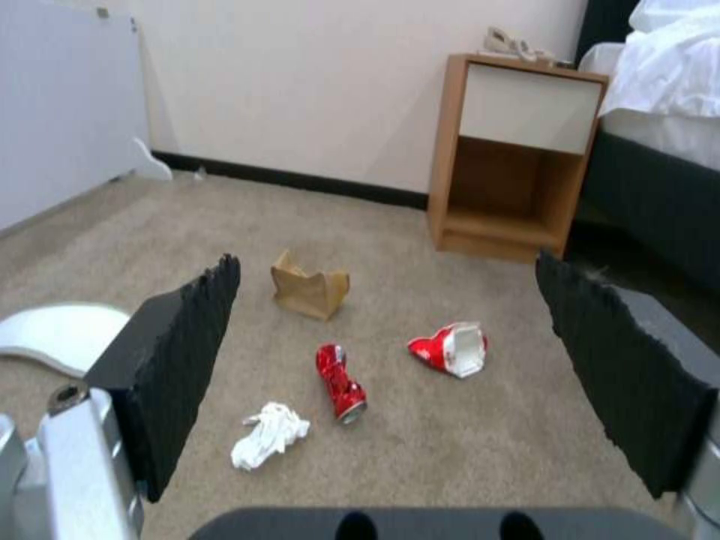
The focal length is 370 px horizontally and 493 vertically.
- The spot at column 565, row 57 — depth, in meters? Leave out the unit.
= 1.243
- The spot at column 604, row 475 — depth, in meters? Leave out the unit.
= 0.591
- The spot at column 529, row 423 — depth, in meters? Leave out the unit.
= 0.660
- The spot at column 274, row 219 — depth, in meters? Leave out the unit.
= 1.228
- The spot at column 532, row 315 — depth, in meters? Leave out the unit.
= 0.946
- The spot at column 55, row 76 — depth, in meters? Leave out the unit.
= 1.030
